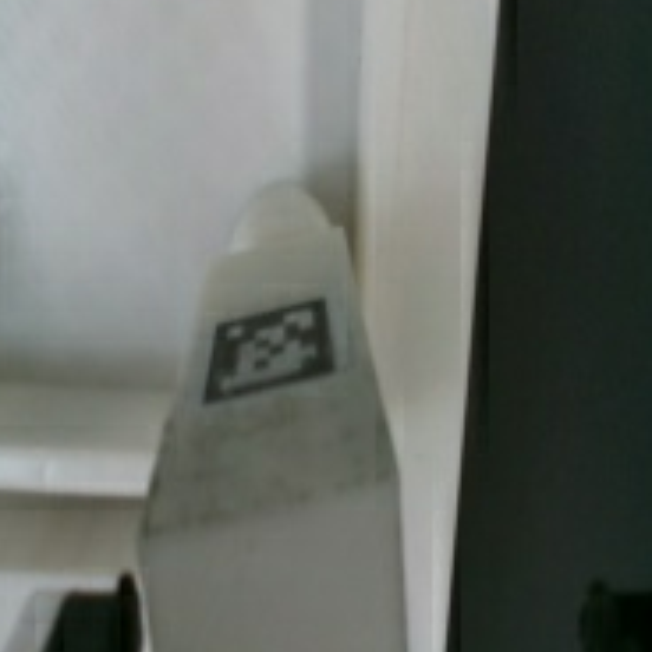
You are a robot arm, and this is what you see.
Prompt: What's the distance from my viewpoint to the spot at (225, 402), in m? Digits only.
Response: 0.081

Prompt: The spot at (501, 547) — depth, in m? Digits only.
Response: 0.178

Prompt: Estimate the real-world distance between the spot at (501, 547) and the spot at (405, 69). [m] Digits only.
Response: 0.098

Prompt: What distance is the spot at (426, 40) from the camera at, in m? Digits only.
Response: 0.122

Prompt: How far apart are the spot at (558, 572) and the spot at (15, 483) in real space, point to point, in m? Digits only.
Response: 0.157

